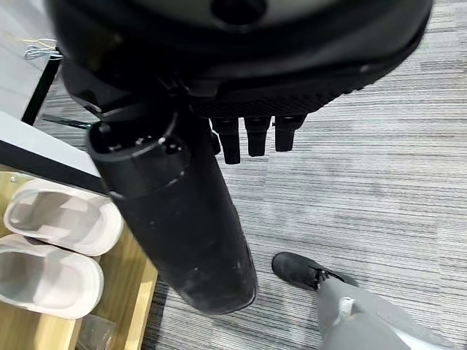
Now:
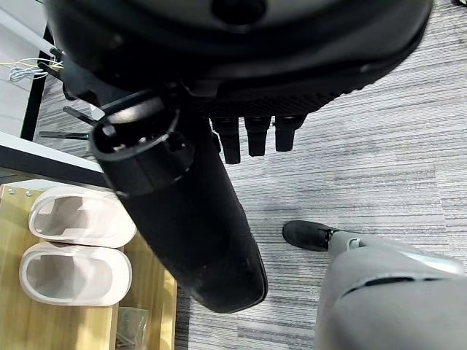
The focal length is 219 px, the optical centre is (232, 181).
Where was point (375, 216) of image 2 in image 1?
[369, 263]
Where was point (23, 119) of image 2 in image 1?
[29, 100]
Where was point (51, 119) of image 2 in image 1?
[58, 103]
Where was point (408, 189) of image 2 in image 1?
[408, 240]
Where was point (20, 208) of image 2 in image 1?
[0, 192]
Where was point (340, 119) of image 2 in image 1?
[348, 156]
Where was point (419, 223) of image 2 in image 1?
[414, 278]
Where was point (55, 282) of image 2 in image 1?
[18, 282]
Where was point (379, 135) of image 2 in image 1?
[385, 179]
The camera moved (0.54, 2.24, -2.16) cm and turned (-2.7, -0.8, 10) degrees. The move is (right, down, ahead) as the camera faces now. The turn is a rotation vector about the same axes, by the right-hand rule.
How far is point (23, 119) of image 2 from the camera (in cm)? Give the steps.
Same point in image 1: (29, 100)
Lens distortion: small
Without the rotation = (29, 100) rotated by (2.7, 0.8, -10) degrees = (20, 126)
Disparity in y = 126 - 119 = 7 px, too small to triangulate
Depth ≈ 102.3 cm
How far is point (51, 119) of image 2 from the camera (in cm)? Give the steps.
Same point in image 1: (58, 103)
Lens distortion: small
Without the rotation = (58, 103) rotated by (2.7, 0.8, -10) degrees = (49, 124)
Disparity in y = 124 - 119 = 5 px, too small to triangulate
Depth ≈ 106.9 cm
